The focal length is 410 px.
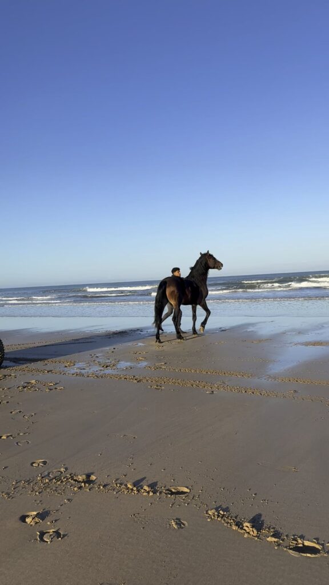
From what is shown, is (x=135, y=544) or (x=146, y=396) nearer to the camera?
(x=135, y=544)

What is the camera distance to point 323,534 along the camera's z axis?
2080 mm

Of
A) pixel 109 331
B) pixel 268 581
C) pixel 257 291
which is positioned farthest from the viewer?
pixel 257 291

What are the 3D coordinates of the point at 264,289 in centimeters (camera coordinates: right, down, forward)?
(795, -21, 3231)

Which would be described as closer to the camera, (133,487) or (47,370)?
(133,487)

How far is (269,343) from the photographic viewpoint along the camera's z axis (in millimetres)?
8227

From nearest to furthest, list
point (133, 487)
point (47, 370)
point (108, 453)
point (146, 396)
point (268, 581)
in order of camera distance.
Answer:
point (268, 581) → point (133, 487) → point (108, 453) → point (146, 396) → point (47, 370)

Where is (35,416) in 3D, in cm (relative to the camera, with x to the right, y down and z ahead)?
(-136, 131, 427)

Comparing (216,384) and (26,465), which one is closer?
(26,465)

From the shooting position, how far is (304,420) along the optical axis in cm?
380

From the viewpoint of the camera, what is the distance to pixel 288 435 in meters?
3.45

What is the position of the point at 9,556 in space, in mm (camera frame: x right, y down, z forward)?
(-764, 1304, 2004)

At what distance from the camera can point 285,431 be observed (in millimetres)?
3545

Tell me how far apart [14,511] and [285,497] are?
1620 millimetres

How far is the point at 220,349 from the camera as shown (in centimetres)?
798

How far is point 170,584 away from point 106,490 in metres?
0.91

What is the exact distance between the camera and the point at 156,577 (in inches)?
72.3

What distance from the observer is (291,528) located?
2.14m

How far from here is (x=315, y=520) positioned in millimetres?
2205

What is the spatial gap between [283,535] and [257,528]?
0.44 ft

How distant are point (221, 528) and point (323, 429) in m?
1.74

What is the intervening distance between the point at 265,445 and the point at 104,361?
4.48 m

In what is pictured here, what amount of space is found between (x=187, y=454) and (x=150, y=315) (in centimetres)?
1328
